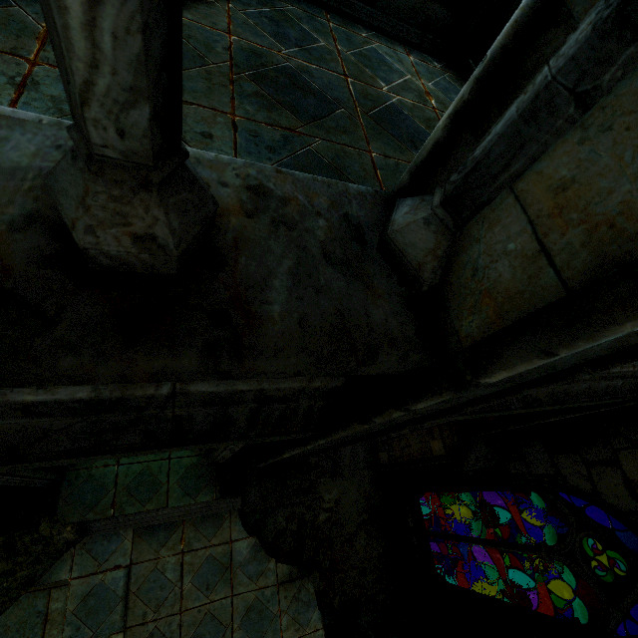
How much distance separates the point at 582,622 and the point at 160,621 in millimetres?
6000

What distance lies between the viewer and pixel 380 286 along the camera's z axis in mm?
1076

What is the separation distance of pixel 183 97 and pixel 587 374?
324 centimetres

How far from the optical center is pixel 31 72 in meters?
2.18

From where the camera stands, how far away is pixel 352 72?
13.1 feet

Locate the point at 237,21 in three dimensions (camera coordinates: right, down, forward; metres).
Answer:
(-0.90, -3.29, 3.53)

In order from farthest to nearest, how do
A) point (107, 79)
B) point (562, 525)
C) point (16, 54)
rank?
point (562, 525), point (16, 54), point (107, 79)

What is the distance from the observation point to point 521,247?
2.61ft

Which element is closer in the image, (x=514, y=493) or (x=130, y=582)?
(x=130, y=582)

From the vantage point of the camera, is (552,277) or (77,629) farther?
(77,629)

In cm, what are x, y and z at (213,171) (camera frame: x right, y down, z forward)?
(-34, -48, 104)

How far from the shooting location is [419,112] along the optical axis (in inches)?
163

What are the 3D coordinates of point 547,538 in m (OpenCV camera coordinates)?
(5.95, 5.72, 8.30)

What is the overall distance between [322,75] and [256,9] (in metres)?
1.22

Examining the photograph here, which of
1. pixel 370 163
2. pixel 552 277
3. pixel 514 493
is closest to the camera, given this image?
pixel 552 277

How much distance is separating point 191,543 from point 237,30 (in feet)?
24.6

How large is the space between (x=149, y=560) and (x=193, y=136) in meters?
6.39

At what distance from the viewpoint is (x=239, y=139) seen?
2641 mm

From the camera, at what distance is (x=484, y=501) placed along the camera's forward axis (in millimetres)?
8328

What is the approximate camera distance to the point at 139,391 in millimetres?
1297

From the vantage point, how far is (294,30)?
12.9 feet

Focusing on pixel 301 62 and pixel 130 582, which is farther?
pixel 130 582

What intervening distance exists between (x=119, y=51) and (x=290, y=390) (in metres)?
1.35
